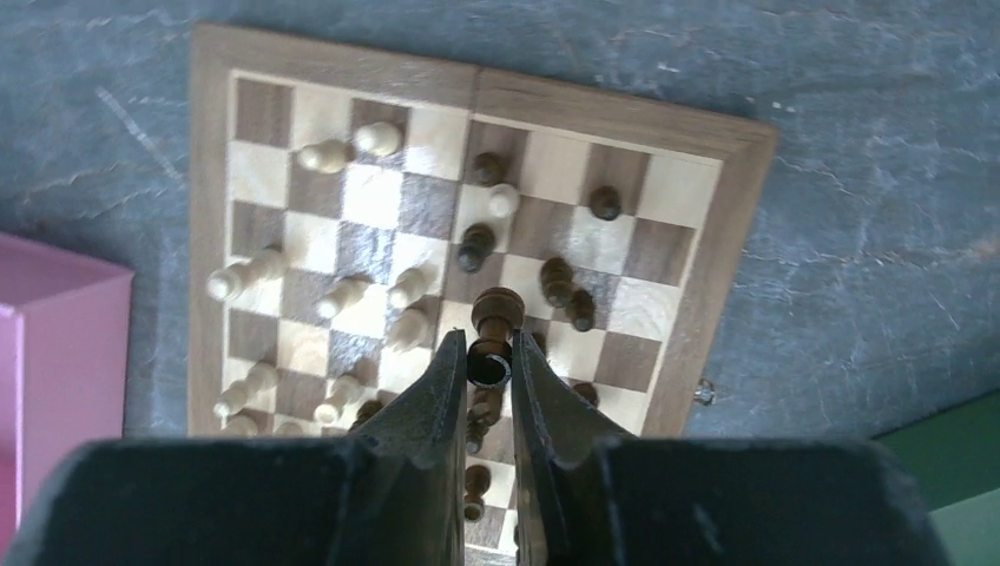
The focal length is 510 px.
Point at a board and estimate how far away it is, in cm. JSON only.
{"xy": [362, 223], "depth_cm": 26.3}
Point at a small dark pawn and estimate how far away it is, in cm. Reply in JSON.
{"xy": [477, 247], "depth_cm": 24.3}
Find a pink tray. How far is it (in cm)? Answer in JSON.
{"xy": [64, 289], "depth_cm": 26.7}
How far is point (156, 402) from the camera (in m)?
0.335
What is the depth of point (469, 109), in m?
0.243
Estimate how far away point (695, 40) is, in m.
0.249
